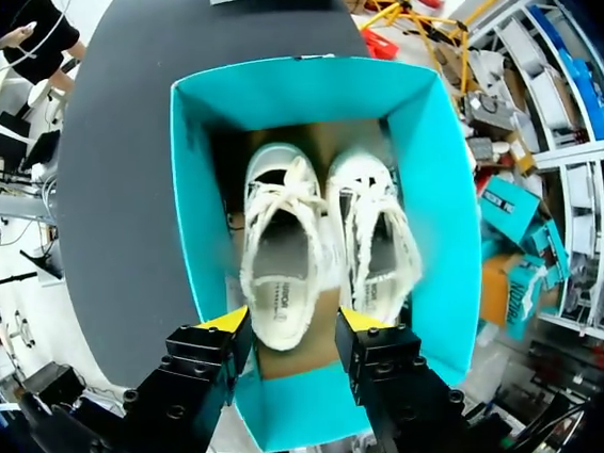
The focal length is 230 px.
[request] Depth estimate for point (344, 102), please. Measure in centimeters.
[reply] Its depth is about 25.9 cm.
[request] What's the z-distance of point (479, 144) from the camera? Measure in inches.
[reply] Approximately 41.4 in.
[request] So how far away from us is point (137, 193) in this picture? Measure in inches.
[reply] Roughly 11.0 in.
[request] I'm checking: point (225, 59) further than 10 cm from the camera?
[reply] Yes.
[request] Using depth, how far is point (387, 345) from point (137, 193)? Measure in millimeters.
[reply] approx 369 mm
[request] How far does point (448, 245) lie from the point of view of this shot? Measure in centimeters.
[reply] I'd say 23.3 cm.
